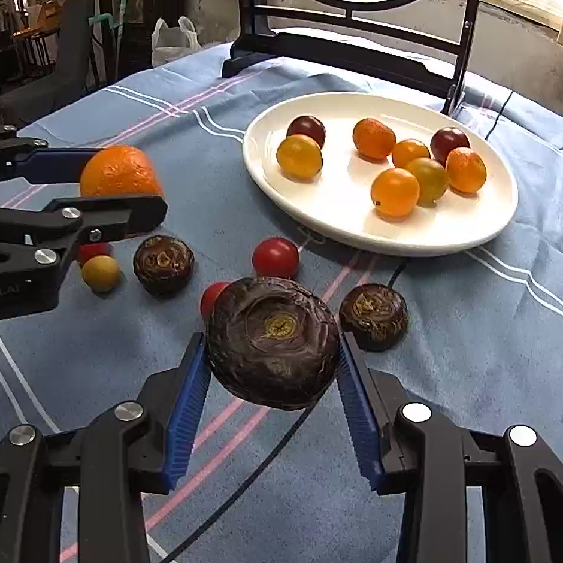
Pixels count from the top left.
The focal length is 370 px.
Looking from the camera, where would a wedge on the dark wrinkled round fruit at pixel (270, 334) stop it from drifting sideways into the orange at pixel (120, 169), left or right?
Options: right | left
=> left
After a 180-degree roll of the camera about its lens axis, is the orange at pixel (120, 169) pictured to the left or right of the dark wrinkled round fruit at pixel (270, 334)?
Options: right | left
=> right
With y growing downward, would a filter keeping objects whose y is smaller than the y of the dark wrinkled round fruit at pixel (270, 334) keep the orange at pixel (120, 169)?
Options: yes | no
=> yes
